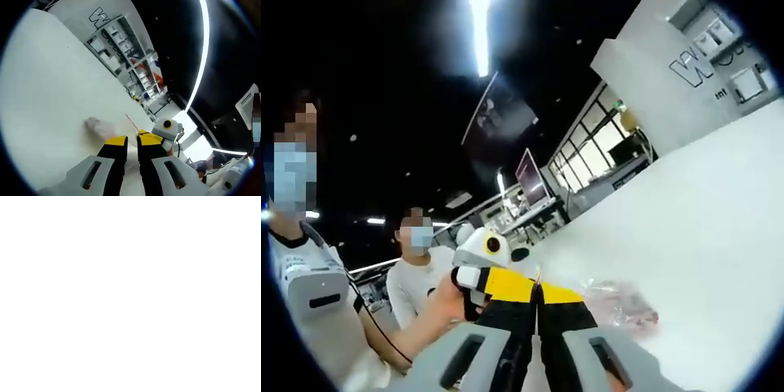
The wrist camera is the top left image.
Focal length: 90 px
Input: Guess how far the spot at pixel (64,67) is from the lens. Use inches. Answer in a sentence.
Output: In camera coordinates, the spot at pixel (64,67) has a depth of 7.9 inches.
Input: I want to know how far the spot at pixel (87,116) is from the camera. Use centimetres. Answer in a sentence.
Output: In this image, the depth of the spot at pixel (87,116) is roughly 18.0 centimetres.
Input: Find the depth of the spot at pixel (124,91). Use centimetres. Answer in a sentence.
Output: The estimated depth of the spot at pixel (124,91) from the camera is 112.3 centimetres.
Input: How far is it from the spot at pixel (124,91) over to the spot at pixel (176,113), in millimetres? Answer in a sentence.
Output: The spot at pixel (124,91) and the spot at pixel (176,113) sit about 5355 millimetres from each other.
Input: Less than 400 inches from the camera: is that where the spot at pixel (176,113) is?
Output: yes
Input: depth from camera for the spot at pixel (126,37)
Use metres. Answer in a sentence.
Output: Measured from the camera, the spot at pixel (126,37) is 2.310 metres away.
